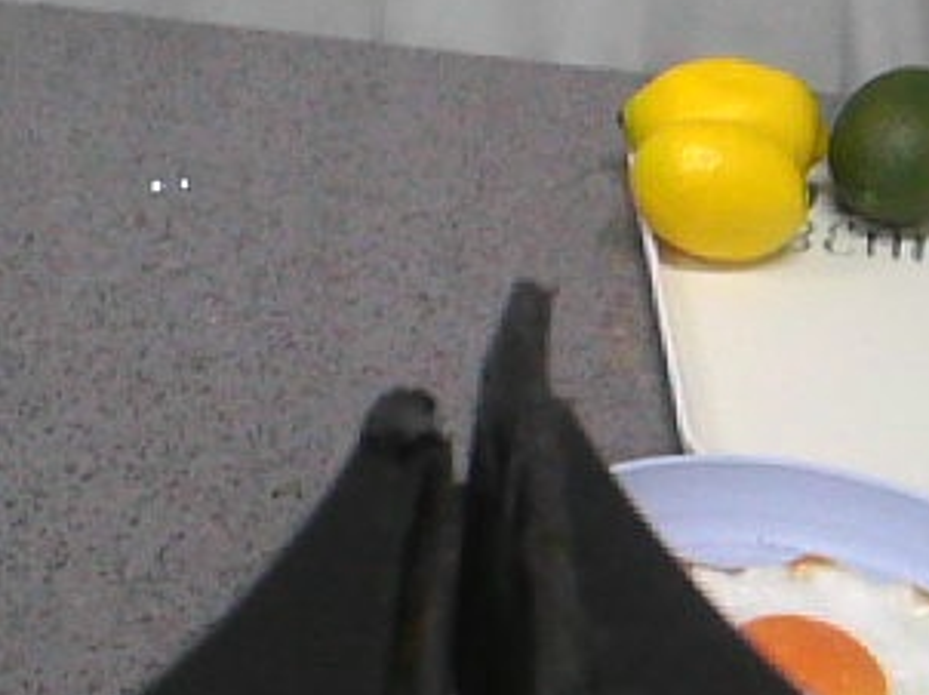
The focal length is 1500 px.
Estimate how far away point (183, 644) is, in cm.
42.2
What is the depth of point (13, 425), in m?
0.498
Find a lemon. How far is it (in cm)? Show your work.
Location: (721, 195)
Edges: (632, 192), (807, 192)
Apparent size = 807 - 632 = 175 px
Real size ≈ 7.2 cm
Distance from the camera = focal length · real size / apparent size = 1500 · 7.2 / 175 = 61.7 cm
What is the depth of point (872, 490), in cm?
46.8
